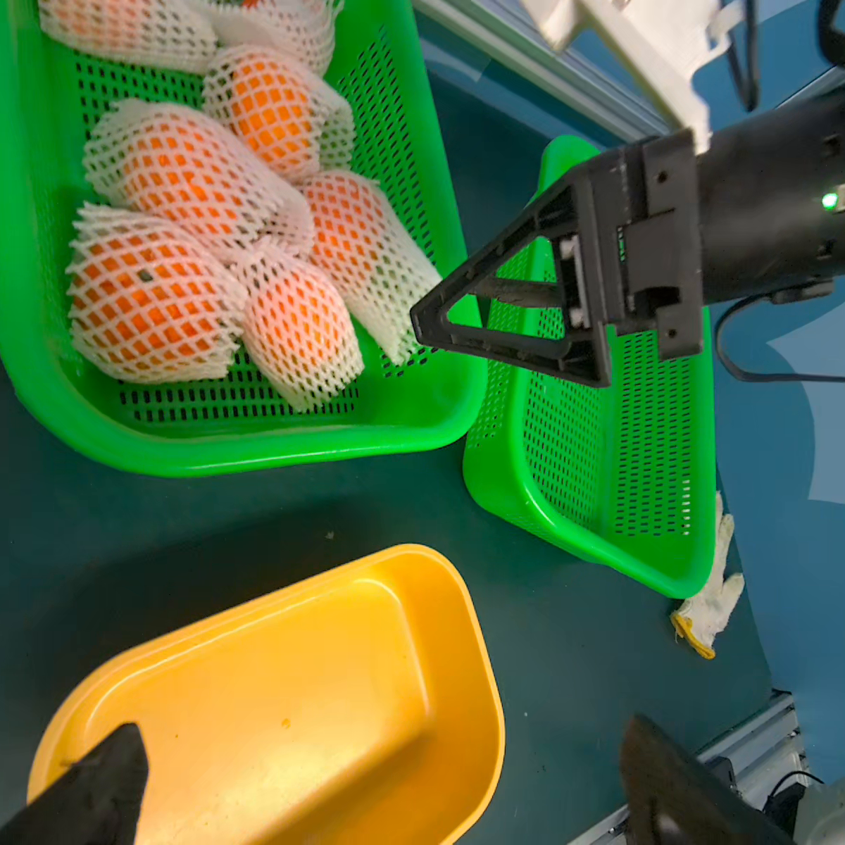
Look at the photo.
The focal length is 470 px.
Question: whats the distance to the yellow tray near (319, 717) from the gripper fingers
Roughly is fine.
Answer: Something like 24 cm.

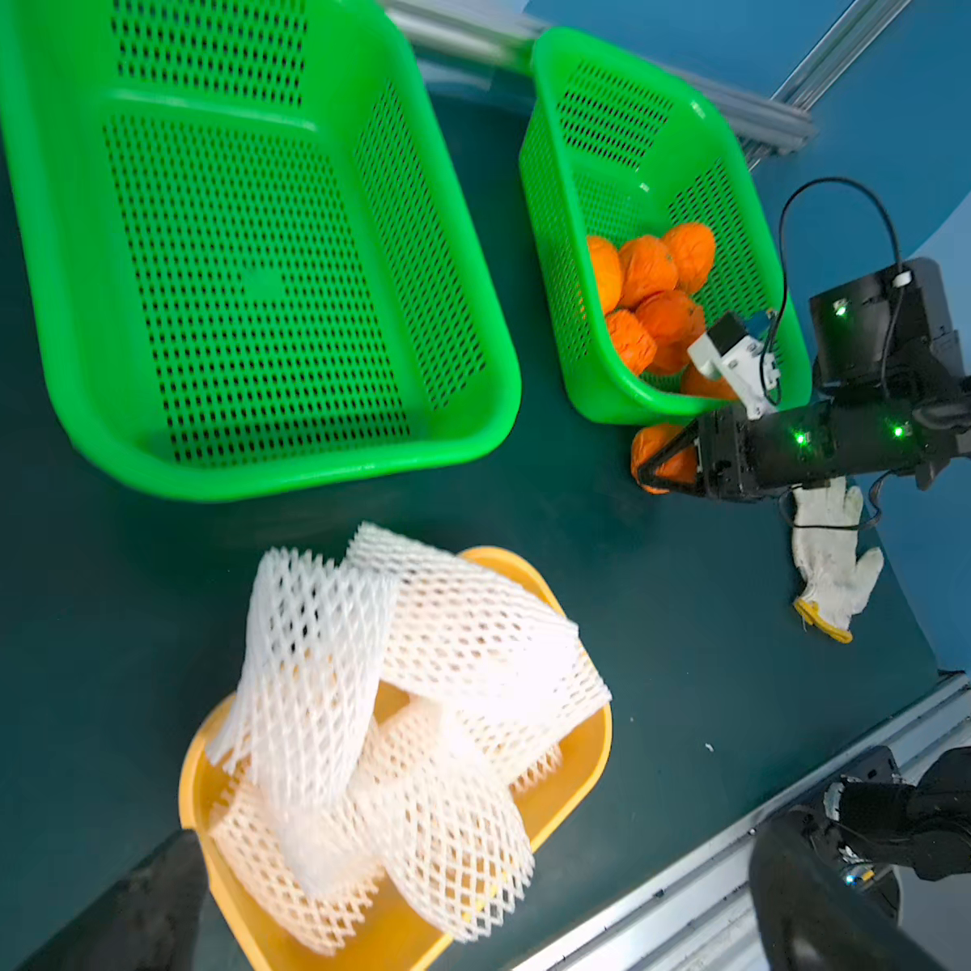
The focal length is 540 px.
Question: whats the distance to the green perforated basket near (269, 318) from the gripper fingers
Roughly is fine.
Answer: Something like 39 cm.

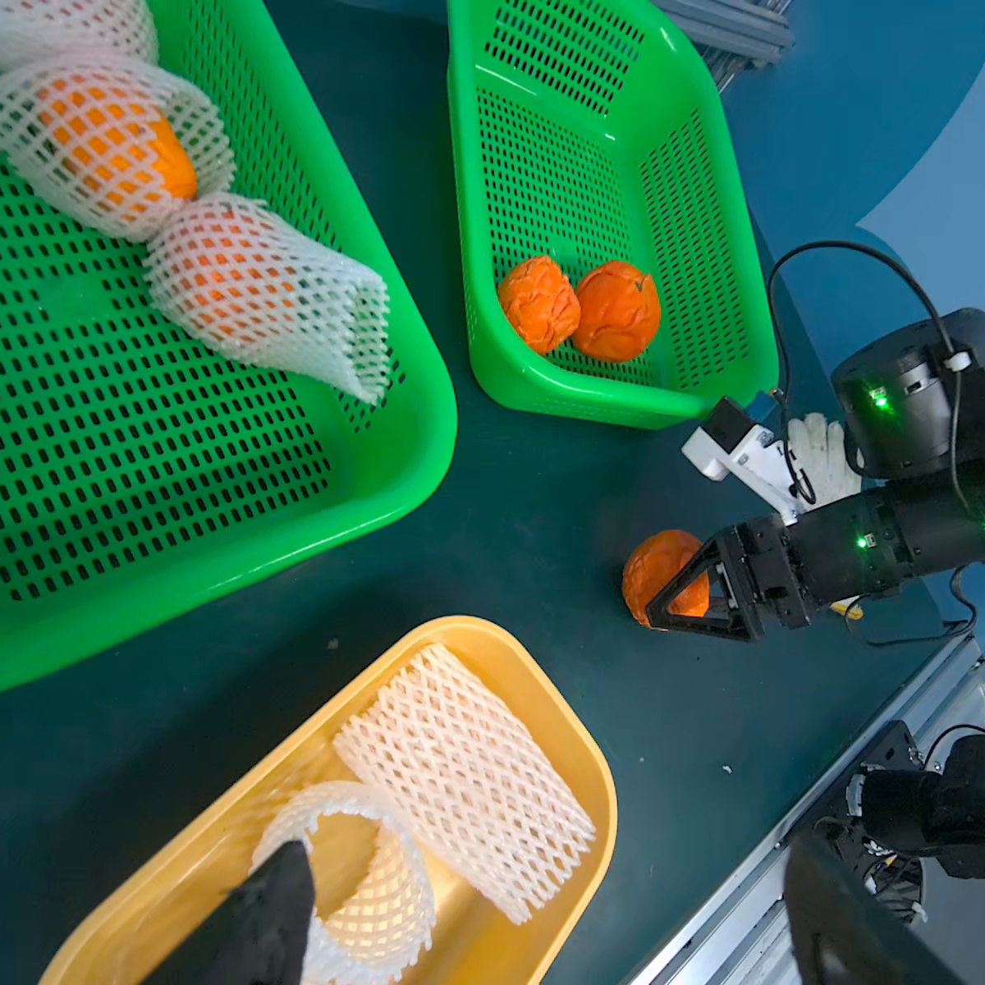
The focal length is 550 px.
Question: whats the distance to the fruit near (621, 309) from the gripper fingers
Roughly is fine.
Answer: Something like 39 cm.

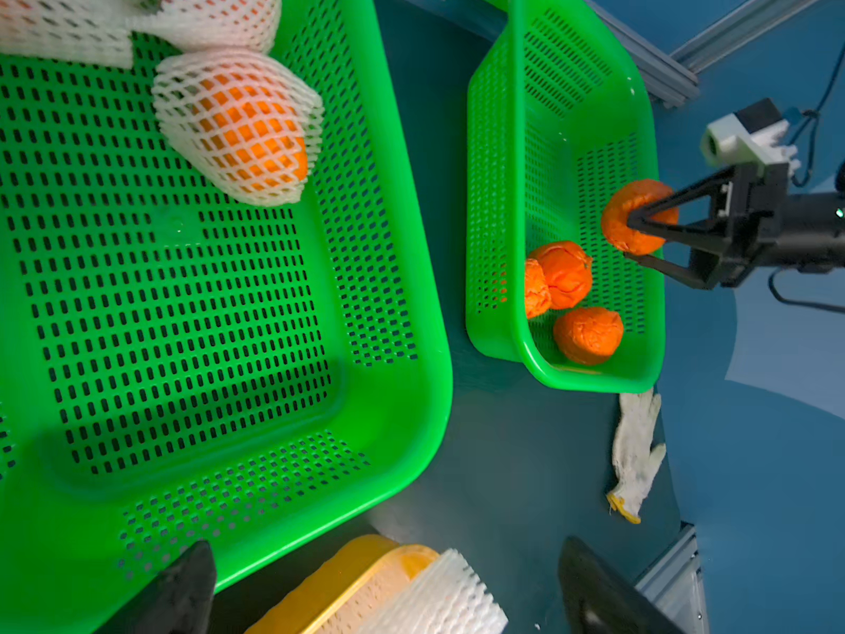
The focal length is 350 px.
Question: whats the distance to the orange near (588, 331) from the gripper fingers
Roughly is fine.
Answer: Something like 39 cm.

